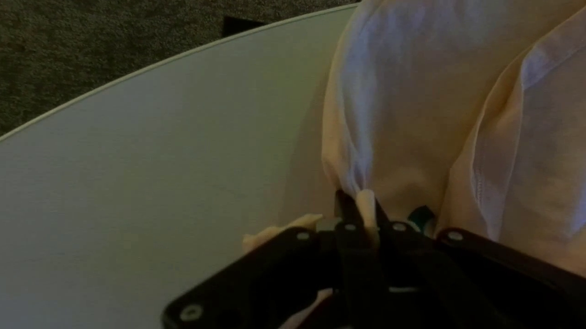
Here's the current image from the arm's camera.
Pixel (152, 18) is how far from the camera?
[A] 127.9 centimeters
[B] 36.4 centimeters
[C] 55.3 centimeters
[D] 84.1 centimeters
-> D
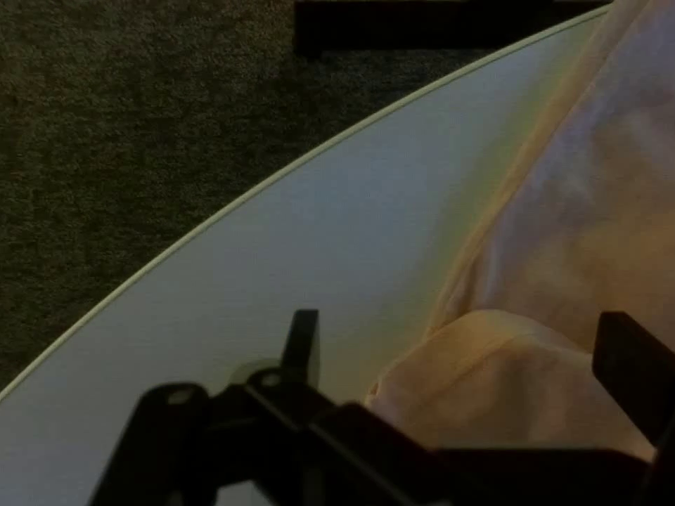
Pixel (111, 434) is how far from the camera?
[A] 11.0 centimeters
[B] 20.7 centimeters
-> B
